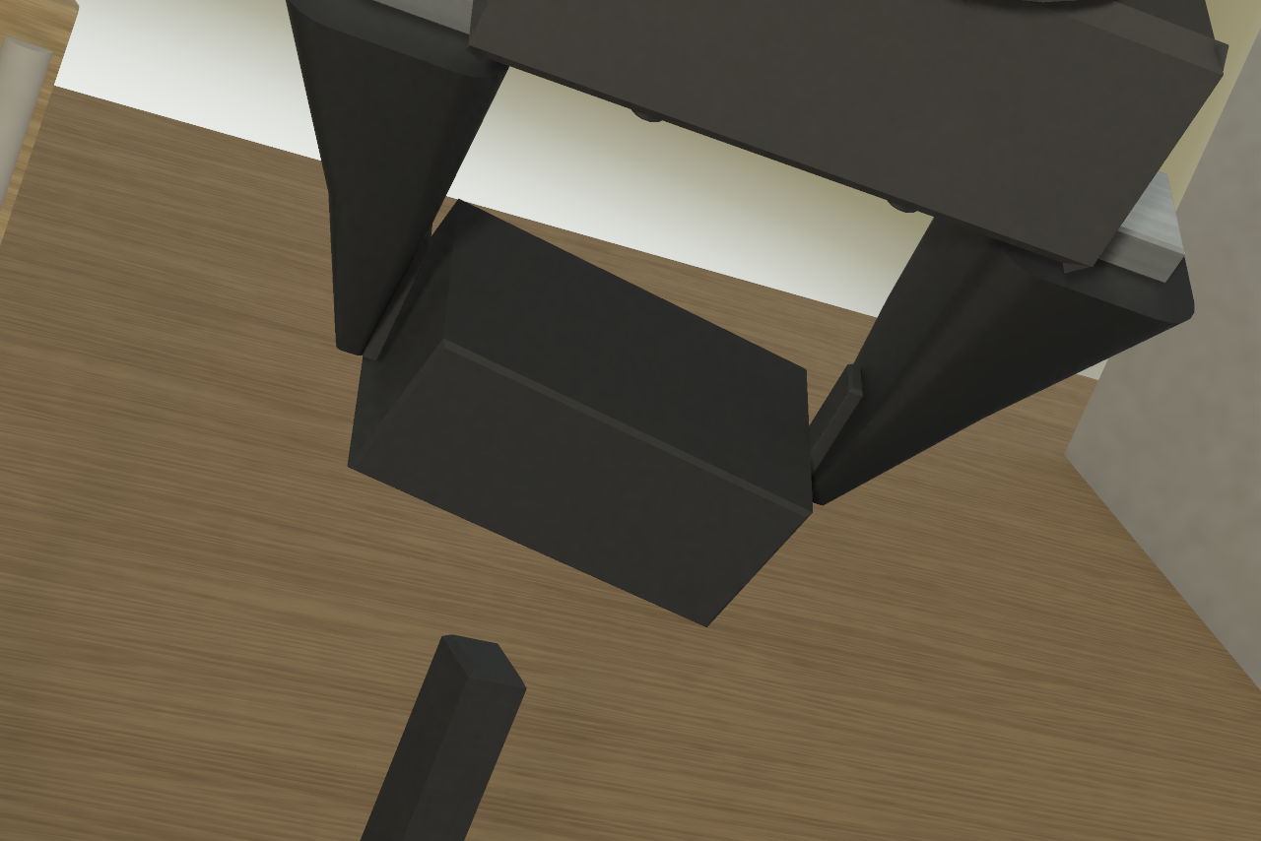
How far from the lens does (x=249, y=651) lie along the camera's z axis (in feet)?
9.71

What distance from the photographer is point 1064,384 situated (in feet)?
19.27

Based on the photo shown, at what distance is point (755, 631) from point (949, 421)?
3.29 metres

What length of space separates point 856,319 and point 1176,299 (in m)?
5.34

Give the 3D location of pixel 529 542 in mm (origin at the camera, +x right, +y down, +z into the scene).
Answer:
(-14, 17, 380)

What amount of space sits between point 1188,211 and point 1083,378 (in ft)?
3.20

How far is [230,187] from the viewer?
4.74m

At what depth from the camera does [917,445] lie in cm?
37.6

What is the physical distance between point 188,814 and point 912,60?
2325 millimetres

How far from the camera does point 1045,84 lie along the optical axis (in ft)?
1.05

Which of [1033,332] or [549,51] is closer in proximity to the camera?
[549,51]

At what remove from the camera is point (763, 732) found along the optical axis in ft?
10.88

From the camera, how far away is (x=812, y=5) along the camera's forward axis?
31.2 cm

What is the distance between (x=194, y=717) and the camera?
2759 mm

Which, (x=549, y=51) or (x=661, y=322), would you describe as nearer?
(x=549, y=51)

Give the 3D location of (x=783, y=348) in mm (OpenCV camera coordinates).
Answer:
(290, -137, 5201)

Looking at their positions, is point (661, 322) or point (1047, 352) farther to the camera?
point (661, 322)
